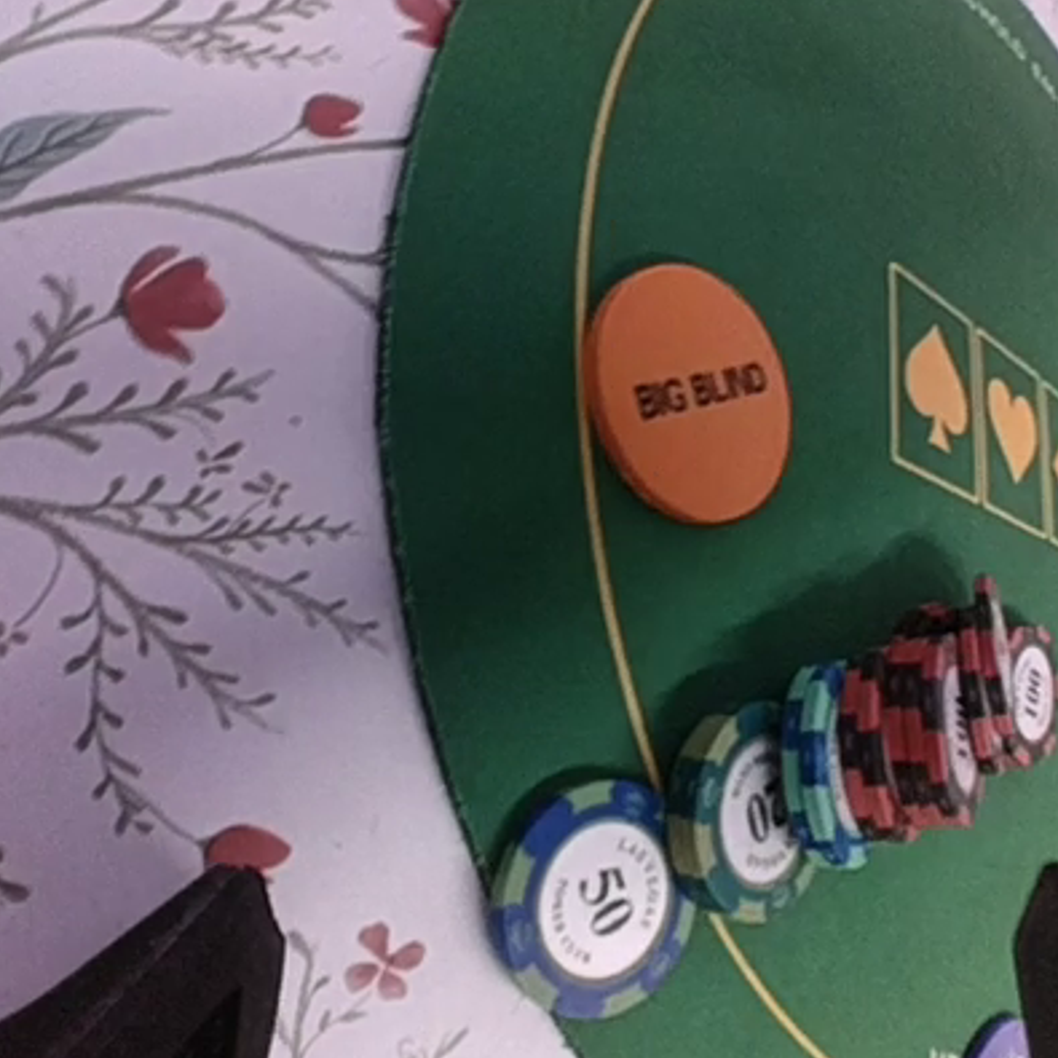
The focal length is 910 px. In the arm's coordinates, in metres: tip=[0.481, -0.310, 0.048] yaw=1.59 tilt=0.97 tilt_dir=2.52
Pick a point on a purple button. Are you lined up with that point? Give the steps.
Purple button: pixel (995, 1051)
Spot straight below the gripper: (470, 876)
Gap right in the picture: about 0.158 m
Gap up in the picture: about -0.074 m
Picture right, in the arm's axes = (cos(yaw), sin(yaw)) = (cos(1.59), sin(1.59)) = (-0.019, 1.000)
Picture up, in the arm's axes = (-sin(yaw), cos(yaw)) = (-1.000, -0.019)
Move = gap right * picture right + gap up * picture up = 0.158 * (-0.019, 1.000) + (-0.074) * (-1.000, -0.019) = (0.071, 0.159) m
Target = tip + move = (0.481, -0.310) + (0.071, 0.159) = (0.552, -0.151) m
Distance to move = sqrt(0.071^2 + 0.159^2) = 0.174 m
Lined up (within 0.02 m)? 0.174 >= 0.02, so no
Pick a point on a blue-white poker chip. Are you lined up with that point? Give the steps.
Blue-white poker chip: pixel (590, 920)
Spot straight below the gripper: (470, 876)
Gap right in the picture: about 0.020 m
Gap up in the picture: about -0.008 m
Picture right, in the arm's axes = (cos(yaw), sin(yaw)) = (cos(1.59), sin(1.59)) = (-0.019, 1.000)
Picture up, in the arm's axes = (-sin(yaw), cos(yaw)) = (-1.000, -0.019)
Move = gap right * picture right + gap up * picture up = 0.020 * (-0.019, 1.000) + (-0.008) * (-1.000, -0.019) = (0.008, 0.020) m
Target = tip + move = (0.481, -0.310) + (0.008, 0.020) = (0.489, -0.290) m
Distance to move = sqrt(0.008^2 + 0.020^2) = 0.022 m
Lined up (within 0.02 m)? 0.022 >= 0.02, so no
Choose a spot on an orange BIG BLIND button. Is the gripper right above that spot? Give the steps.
Orange BIG BLIND button: pixel (687, 384)
Spot straight below the gripper: (470, 876)
Gap right in the picture: about 0.039 m
Gap up in the picture: about 0.083 m
Picture right, in the arm's axes = (cos(yaw), sin(yaw)) = (cos(1.59), sin(1.59)) = (-0.019, 1.000)
Picture up, in the arm's axes = (-sin(yaw), cos(yaw)) = (-1.000, -0.019)
Move = gap right * picture right + gap up * picture up = 0.039 * (-0.019, 1.000) + 0.083 * (-1.000, -0.019) = (-0.084, 0.037) m
Target = tip + move = (0.481, -0.310) + (-0.084, 0.037) = (0.397, -0.273) m
Distance to move = sqrt((-0.084)^2 + 0.037^2) = 0.092 m
Lined up (within 0.02 m)? 0.092 >= 0.02, so no
